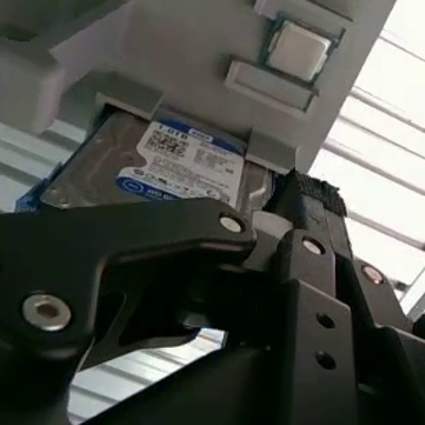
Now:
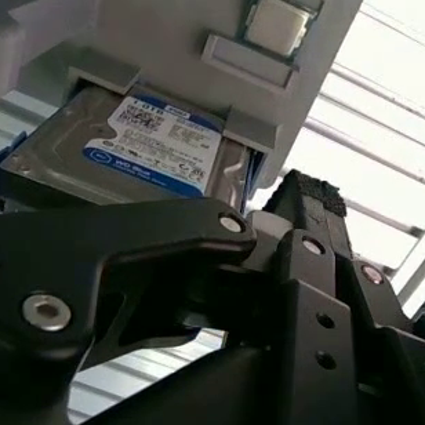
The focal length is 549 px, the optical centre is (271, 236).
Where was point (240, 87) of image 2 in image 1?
[261, 110]
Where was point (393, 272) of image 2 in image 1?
[407, 288]
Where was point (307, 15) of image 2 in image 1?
[328, 42]
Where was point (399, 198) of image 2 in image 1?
[414, 216]
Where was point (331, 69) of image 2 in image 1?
[351, 93]
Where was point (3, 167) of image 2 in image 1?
[43, 200]
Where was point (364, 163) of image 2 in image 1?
[381, 183]
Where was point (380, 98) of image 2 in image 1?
[397, 121]
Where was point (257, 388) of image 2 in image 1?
on the gripper
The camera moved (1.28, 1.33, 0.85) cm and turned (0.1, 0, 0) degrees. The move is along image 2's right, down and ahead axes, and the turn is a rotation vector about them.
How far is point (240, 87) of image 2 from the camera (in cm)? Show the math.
In image 1: (261, 110)
Lens distortion: small
Corrected for the turn = (261, 110) rotated by (-0.1, 0, 0) degrees = (261, 111)
Disparity in y = 111 - 87 = 24 px
Pixels from centre = 111 - 236 = -125 px
Depth = (focal length · move down - pixels from centre · move ahead) / disparity = (549 · 1.33 - (-125) · 0.85) / 24 = (730.17 - (-106.25)) / 24 = 836.42 / 24 = 34.9 cm
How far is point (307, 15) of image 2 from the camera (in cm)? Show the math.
In image 1: (328, 42)
Lens distortion: small
Corrected for the turn = (328, 42) rotated by (-0.1, 0, 0) degrees = (328, 43)
Disparity in y = 43 - 15 = 28 px
Pixels from centre = 43 - 236 = -193 px
Depth = (focal length · move down - pixels from centre · move ahead) / disparity = (549 · 1.33 - (-193) · 0.85) / 28 = (730.17 - (-164.05)) / 28 = 894.22 / 28 = 31.9 cm
